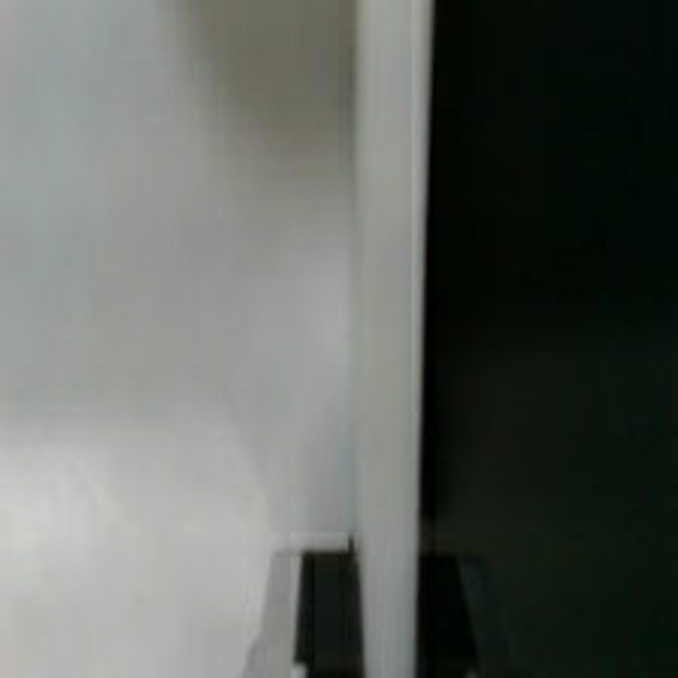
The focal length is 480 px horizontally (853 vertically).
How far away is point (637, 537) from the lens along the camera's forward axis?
3.88 inches

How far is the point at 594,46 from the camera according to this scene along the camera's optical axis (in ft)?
0.262

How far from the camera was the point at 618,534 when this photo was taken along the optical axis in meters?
0.098

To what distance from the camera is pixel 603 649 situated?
0.104 m

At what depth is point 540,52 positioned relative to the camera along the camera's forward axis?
0.261ft

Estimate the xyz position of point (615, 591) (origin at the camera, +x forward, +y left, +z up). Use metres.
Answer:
(0.101, -0.057, -0.031)

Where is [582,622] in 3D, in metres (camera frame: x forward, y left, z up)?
(0.102, -0.051, -0.034)

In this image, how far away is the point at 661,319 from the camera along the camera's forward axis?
0.294 feet

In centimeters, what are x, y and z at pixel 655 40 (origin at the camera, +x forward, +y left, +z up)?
(8.0, -5.2, 2.8)

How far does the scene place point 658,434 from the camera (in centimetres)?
9.4

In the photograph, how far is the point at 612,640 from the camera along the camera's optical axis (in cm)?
10.3

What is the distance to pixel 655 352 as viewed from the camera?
0.091m
